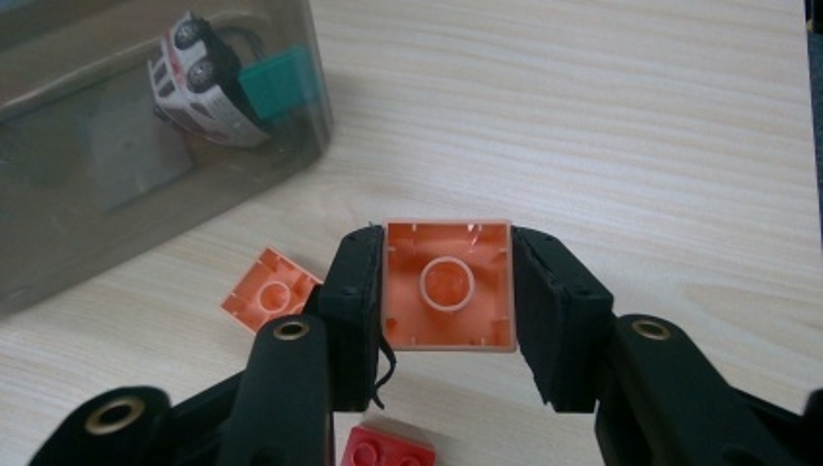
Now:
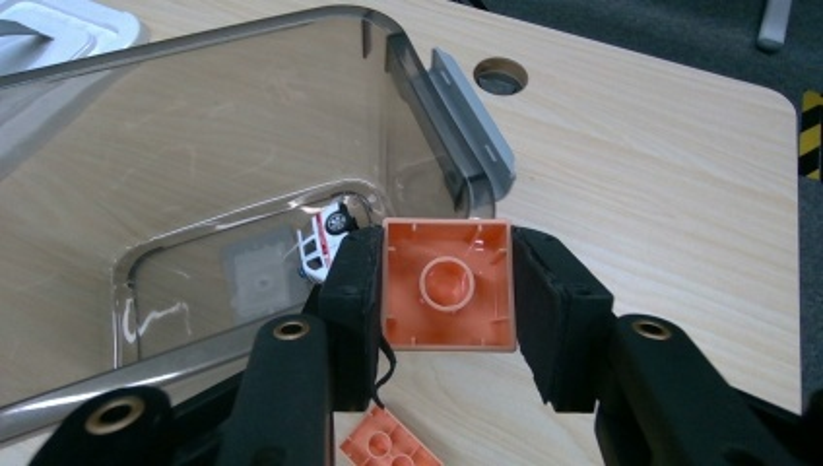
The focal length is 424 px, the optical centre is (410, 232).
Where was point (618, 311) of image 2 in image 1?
[580, 112]
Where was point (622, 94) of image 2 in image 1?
out of view
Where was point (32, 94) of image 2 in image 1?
out of view
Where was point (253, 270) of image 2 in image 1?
[113, 133]
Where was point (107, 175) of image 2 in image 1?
out of view
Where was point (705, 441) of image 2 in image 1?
on the gripper
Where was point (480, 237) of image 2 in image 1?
moved
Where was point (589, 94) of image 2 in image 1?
out of view
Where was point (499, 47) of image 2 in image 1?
out of view
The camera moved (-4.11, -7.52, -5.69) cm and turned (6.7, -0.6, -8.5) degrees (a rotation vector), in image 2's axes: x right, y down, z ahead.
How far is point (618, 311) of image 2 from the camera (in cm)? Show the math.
Same point in image 1: (580, 112)
Lens distortion: small
Without the rotation = (580, 112) rotated by (-6.7, 0.6, 8.5) degrees = (593, 189)
Shift in y = 189 - 311 = -122 px
Pixels from centre = 189 - 232 = -43 px
Depth = (focal length * move down - pixels from centre * move ahead) / shift = (424 * (-7.52) - (-43) * (-5.69)) / (-122) = (-3188.48 - 244.67) / (-122) = -3433.15 / (-122) = 28.1 cm
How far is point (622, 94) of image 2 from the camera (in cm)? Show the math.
Same point in image 1: out of view, so can't triangulate
Estimated depth ≈ 37.3 cm
